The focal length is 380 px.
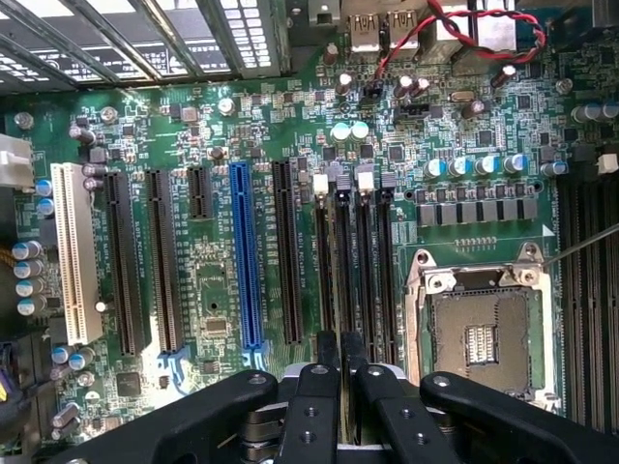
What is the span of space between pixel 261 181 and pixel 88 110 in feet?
0.309

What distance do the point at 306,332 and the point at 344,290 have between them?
0.030 m

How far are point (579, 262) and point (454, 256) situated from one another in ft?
0.218

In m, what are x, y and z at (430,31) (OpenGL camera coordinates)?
(0.055, 0.092, -0.168)

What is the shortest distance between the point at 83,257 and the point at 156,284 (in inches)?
1.42

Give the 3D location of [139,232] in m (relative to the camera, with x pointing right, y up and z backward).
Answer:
(-0.086, 0.002, -0.193)

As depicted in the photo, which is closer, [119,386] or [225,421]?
[225,421]

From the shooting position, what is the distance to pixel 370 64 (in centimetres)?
18.9

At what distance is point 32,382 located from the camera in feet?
0.587

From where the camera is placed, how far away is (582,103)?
0.194m

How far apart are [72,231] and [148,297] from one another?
0.048m

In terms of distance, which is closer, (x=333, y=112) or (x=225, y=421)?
(x=225, y=421)

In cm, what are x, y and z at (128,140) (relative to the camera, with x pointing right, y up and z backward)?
(-9.1, 4.9, -19.1)

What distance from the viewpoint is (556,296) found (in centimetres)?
19.9

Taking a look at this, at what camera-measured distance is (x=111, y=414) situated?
0.197 meters

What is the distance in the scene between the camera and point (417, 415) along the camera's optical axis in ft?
0.280

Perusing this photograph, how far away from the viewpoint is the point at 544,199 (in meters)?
0.196

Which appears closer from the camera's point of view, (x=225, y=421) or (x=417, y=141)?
(x=225, y=421)

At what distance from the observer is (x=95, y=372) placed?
7.71 inches

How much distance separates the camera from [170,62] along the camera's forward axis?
169 mm

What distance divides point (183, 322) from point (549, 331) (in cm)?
19.2
